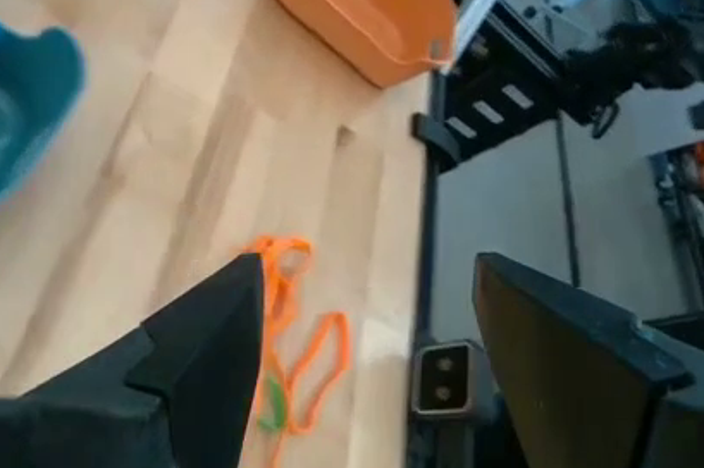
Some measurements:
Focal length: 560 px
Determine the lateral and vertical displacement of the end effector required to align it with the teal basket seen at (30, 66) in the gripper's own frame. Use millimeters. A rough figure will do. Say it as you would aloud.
left one hundred forty-two millimetres, up twenty-two millimetres
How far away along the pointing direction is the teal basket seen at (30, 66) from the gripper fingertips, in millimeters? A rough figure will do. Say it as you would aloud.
one hundred sixty-two millimetres
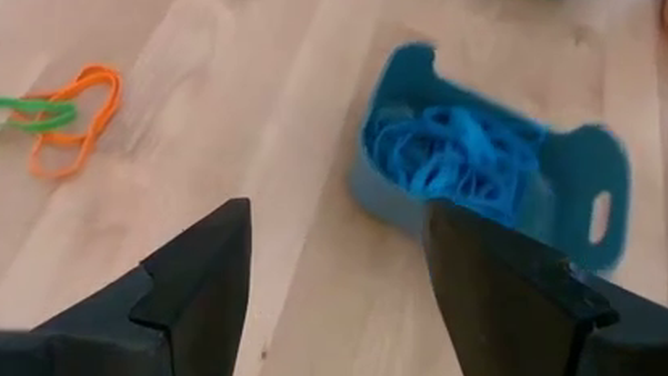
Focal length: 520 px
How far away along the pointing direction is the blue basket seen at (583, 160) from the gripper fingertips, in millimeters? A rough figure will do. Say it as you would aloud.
two hundred six millimetres
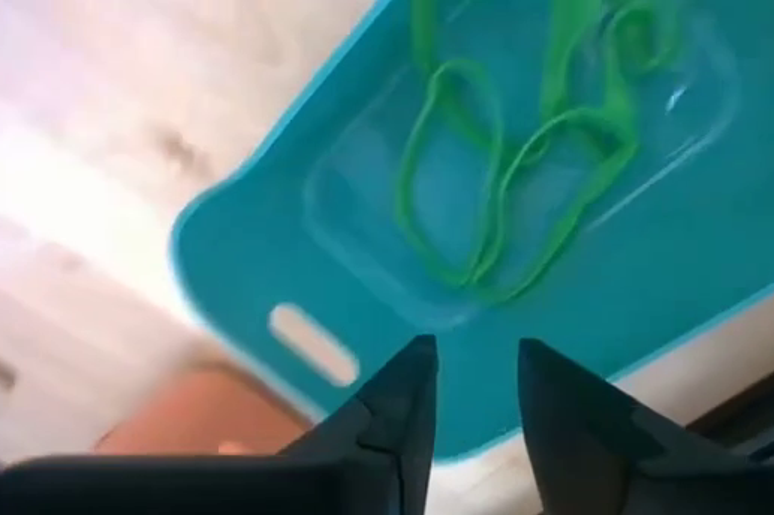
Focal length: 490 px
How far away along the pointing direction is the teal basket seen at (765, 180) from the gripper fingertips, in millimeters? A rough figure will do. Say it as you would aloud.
twenty-six millimetres
